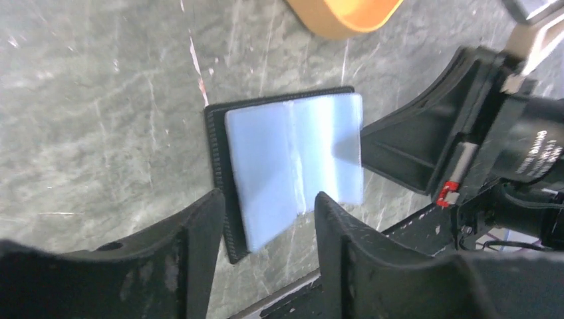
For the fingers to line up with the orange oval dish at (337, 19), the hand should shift 0.044 m to the right.
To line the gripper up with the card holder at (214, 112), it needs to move 0.042 m to the left.
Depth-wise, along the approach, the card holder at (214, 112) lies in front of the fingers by 0.076 m.
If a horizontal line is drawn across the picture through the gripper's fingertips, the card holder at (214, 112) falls above it.
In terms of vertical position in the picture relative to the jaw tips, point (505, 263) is further down.
